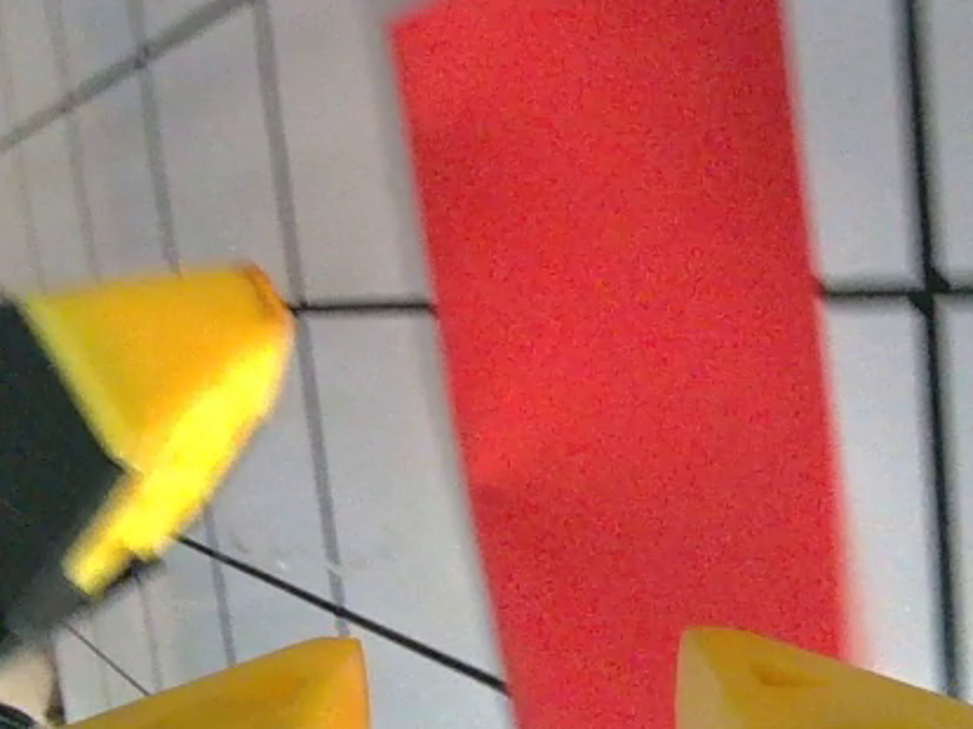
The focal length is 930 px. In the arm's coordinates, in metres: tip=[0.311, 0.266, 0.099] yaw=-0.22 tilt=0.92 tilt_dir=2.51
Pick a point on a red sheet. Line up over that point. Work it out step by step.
Red sheet: pixel (600, 106)
Going straight down, the gripper lands at: (928, 499)
Error right in the picture ≈ -0.067 m
Error up in the picture ≈ 0.067 m
Picture right, in the arm's axes = (cos(yaw), sin(yaw)) = (cos(-0.22), sin(-0.22)) = (0.976, -0.218)
Picture up, in the arm's axes = (-sin(yaw), cos(yaw)) = (0.218, 0.976)
Move = error right × picture right + error up × picture up = -0.067 × (0.976, -0.218) + 0.067 × (0.218, 0.976) = (-0.051, 0.080) m
New position = tip + move = (0.311, 0.266) + (-0.051, 0.080) = (0.260, 0.346) m
Length of the move = √((-0.051)² + 0.080²) = 0.095 m
Lined up already (within 0.02 m)? 0.095 ≥ 0.02, so no
